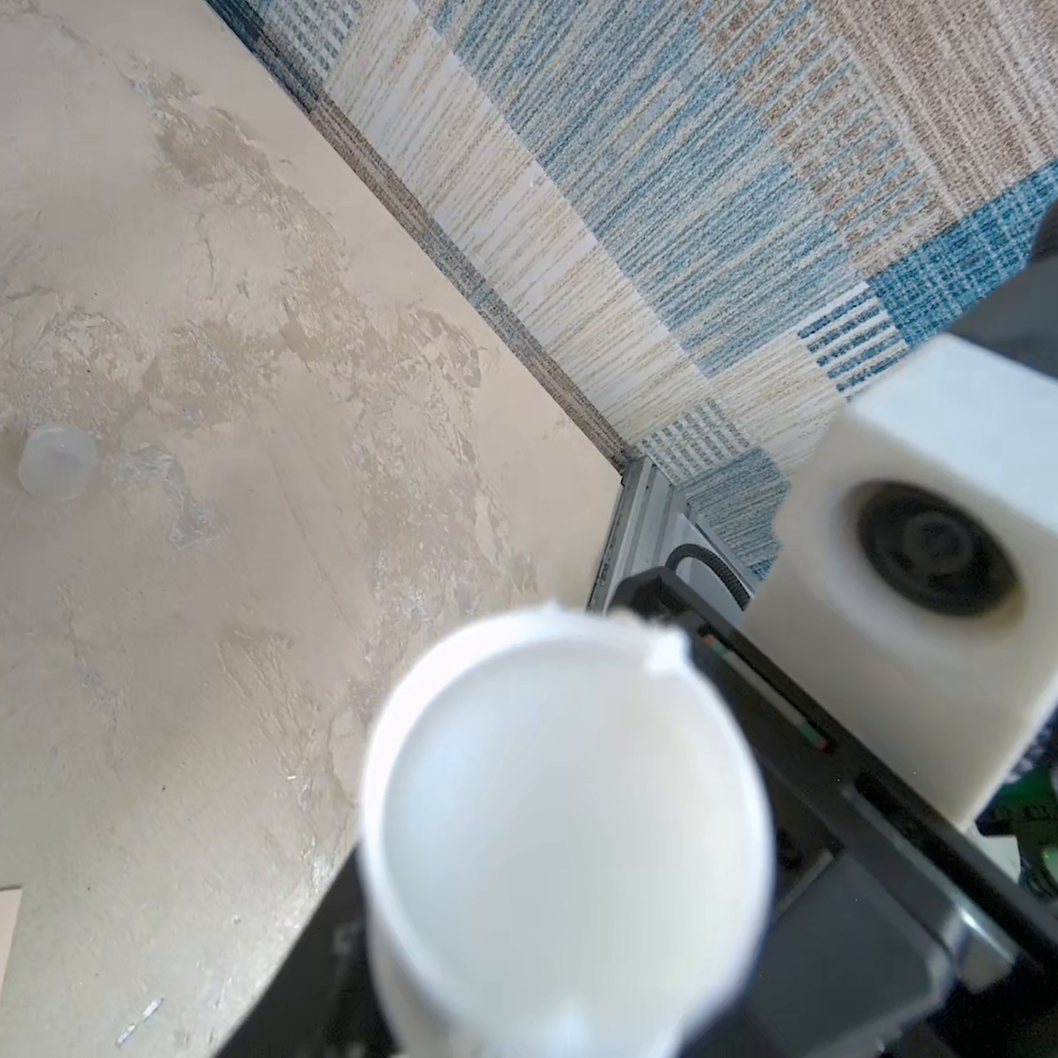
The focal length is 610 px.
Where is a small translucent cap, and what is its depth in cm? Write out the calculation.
Pixel: (53, 462)
Edge pixels: (49, 498), (68, 425)
Span in pixels = √((68 − 49)² + (498 − 425)²) = 75 px
Real span ≈ 3.4 cm
Distance = focal length × real span ÷ span in pixels = 610 × 3.4 ÷ 75 = 27.7 cm
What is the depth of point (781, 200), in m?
0.47
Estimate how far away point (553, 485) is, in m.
0.52
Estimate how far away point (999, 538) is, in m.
0.07
